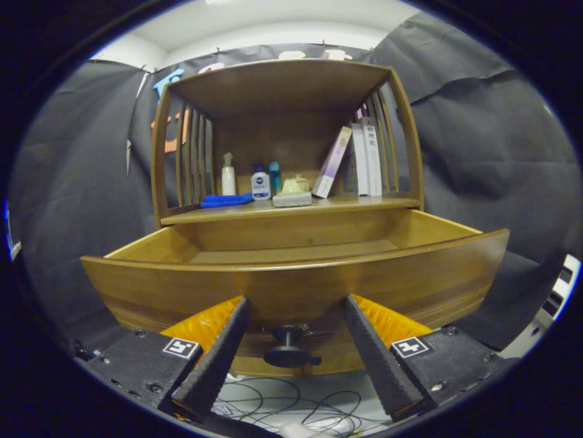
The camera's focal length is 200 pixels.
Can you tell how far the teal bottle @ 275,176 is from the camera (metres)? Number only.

0.634

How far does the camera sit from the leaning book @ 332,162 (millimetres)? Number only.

494

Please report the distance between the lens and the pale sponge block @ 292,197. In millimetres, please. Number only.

355

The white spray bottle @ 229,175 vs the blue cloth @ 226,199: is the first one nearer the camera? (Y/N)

N

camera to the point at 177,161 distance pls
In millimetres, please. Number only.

408

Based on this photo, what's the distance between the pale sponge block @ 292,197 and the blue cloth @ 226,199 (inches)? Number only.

10.3

